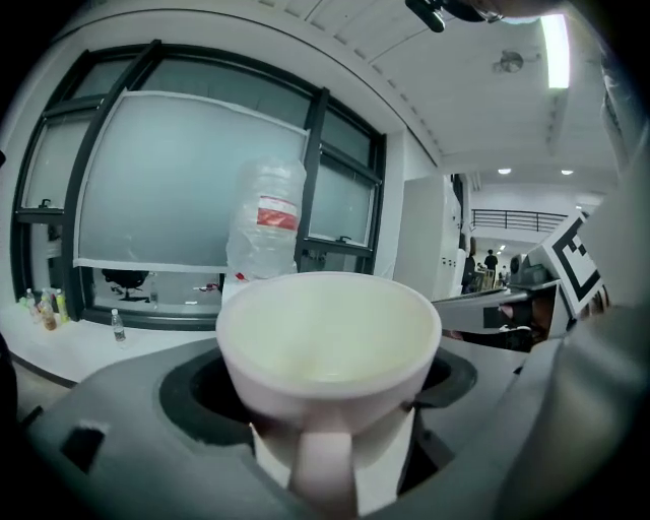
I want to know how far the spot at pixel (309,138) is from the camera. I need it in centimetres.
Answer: 108.4 cm
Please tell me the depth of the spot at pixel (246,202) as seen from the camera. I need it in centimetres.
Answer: 45.6 cm
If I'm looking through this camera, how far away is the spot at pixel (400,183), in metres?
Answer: 1.412 m
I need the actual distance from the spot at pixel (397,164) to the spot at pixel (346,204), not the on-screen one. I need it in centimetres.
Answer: 78.4 cm
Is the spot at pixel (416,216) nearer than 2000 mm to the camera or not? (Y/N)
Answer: Y
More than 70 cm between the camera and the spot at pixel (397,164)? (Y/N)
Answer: Y
